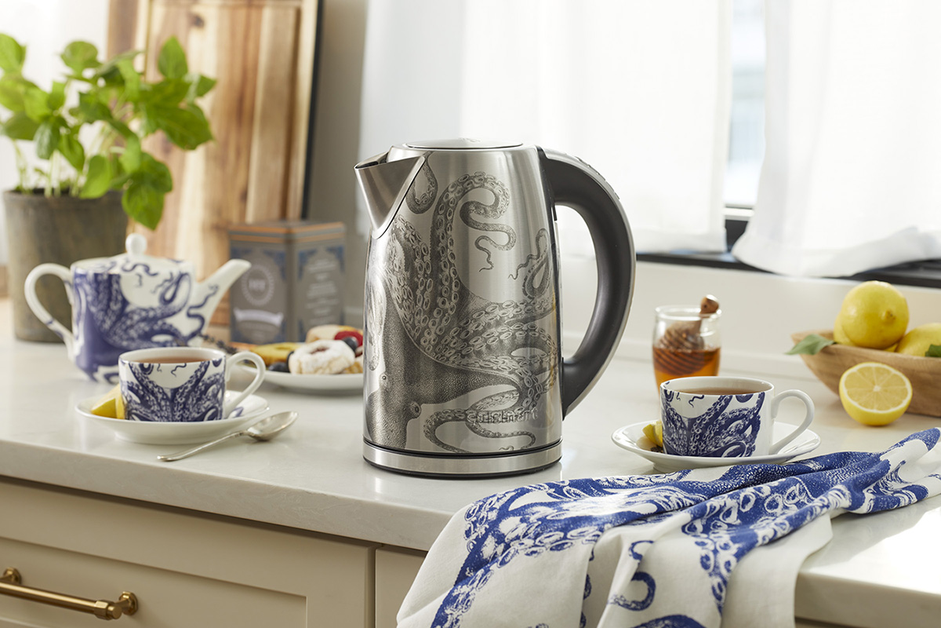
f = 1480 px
depth to the spot at (339, 32): 177.4 cm.
camera-to-spot at (184, 476) distance: 112.7 cm.
the silver spoon distance from lens: 121.5 cm.
farther object (the blue and white teapot at (130, 305) | the spot at (229, 538)): The blue and white teapot at (130, 305).
the teacup at (724, 416) z distance from camera: 109.1 cm.
lens-to-white plate at (695, 462) distance: 109.7 cm.
